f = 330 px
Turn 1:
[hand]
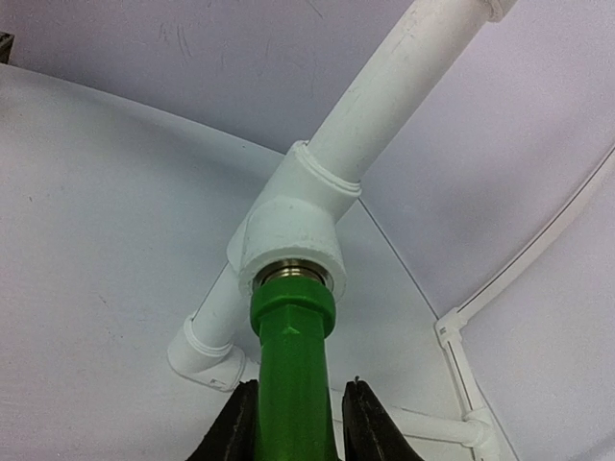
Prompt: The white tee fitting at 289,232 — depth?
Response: 4.6 in.

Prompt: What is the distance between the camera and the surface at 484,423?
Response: 12.6 in.

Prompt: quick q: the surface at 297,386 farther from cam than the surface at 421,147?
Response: No.

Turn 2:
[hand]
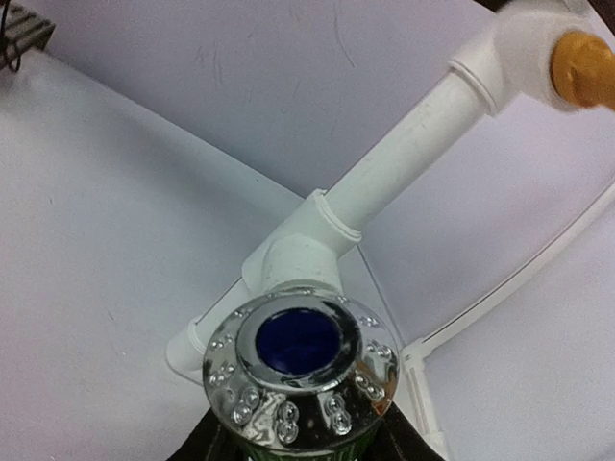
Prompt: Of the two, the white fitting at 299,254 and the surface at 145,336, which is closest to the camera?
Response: The white fitting at 299,254.

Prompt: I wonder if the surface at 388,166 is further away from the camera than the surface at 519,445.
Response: No.

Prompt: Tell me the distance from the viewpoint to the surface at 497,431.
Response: 16.3 in.

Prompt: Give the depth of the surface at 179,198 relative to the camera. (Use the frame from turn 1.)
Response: 13.7 in.

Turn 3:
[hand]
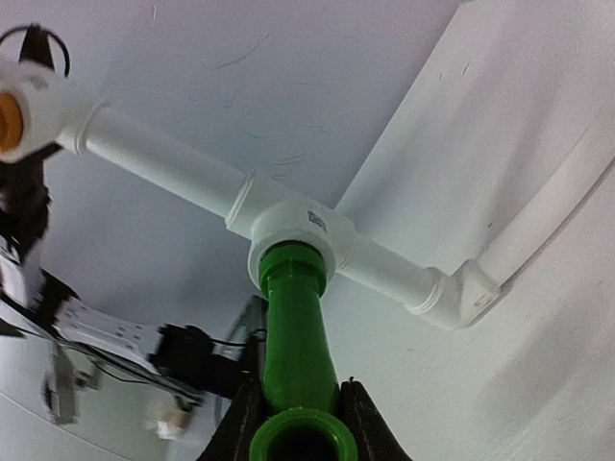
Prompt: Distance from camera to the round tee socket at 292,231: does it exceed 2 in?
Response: Yes.

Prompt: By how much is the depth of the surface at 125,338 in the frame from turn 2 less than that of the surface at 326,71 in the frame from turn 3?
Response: 11.9 in.

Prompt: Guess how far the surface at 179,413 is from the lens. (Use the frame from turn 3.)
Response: 28.1 in.

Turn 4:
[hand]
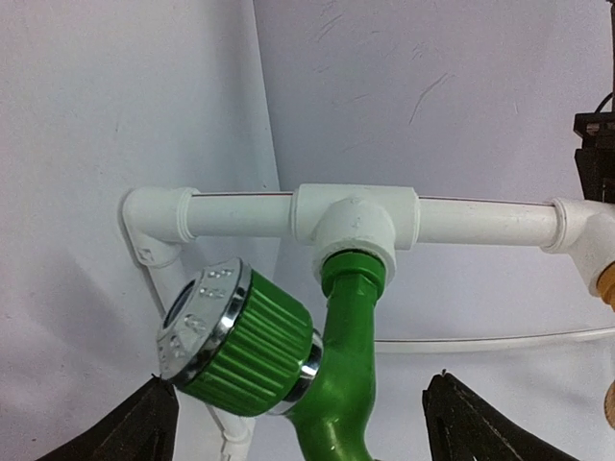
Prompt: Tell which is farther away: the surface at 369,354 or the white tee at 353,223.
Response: The white tee at 353,223.

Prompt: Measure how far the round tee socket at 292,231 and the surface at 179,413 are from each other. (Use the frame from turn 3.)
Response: 31.4 in.

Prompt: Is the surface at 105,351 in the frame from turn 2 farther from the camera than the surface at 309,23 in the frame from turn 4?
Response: No.

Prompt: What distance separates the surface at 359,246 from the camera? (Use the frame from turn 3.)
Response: 6.9 in.

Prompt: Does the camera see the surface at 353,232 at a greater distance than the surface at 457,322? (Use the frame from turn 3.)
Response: No.

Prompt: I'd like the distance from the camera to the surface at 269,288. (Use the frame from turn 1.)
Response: 4.2 in.

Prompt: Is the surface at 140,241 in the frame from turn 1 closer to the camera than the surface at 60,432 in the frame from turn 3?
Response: Yes.

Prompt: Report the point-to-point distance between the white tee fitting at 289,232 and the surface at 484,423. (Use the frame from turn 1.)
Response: 15.4 in.

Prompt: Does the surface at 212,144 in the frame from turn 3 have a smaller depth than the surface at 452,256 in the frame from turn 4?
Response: Yes.

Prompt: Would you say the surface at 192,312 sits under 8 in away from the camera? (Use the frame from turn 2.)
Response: No.

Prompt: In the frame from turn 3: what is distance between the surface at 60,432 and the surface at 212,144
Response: 66.2 in.

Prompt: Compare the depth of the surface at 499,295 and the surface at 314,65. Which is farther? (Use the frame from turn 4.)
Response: The surface at 499,295.

